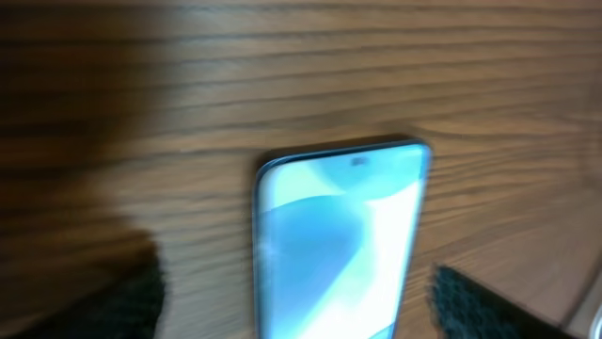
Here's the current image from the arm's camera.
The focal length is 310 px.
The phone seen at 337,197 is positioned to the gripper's right.
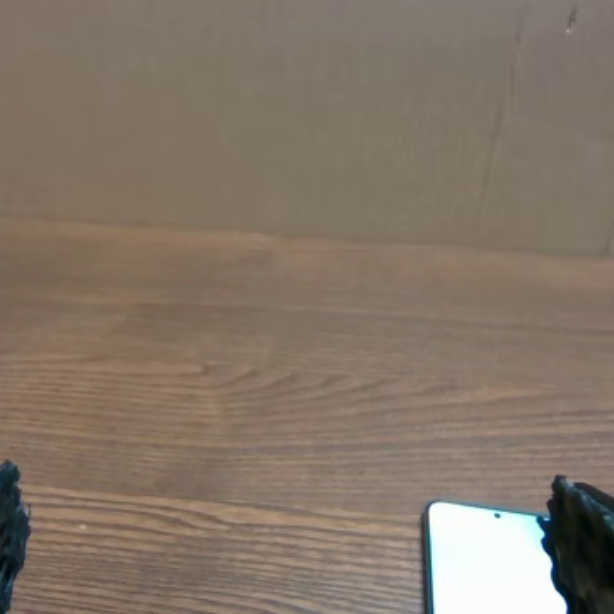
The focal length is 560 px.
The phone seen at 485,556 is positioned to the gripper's right.
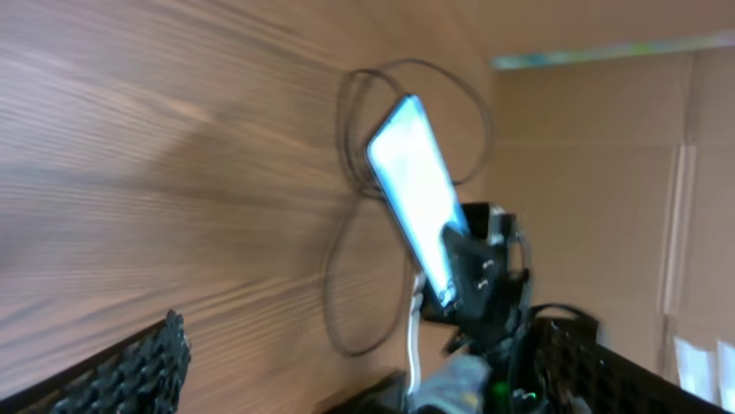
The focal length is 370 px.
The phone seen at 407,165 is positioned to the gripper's right.
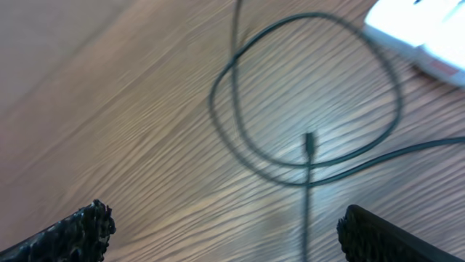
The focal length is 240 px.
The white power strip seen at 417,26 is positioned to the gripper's right.
